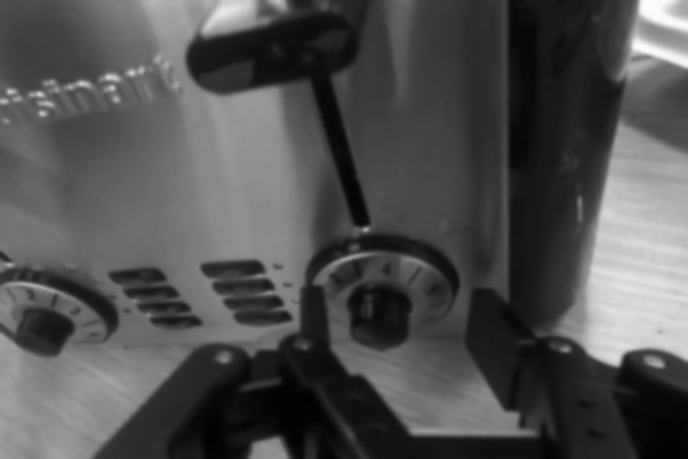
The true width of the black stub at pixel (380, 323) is 1.8 centimeters.
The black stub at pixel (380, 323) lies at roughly 16.0 centimeters from the camera.
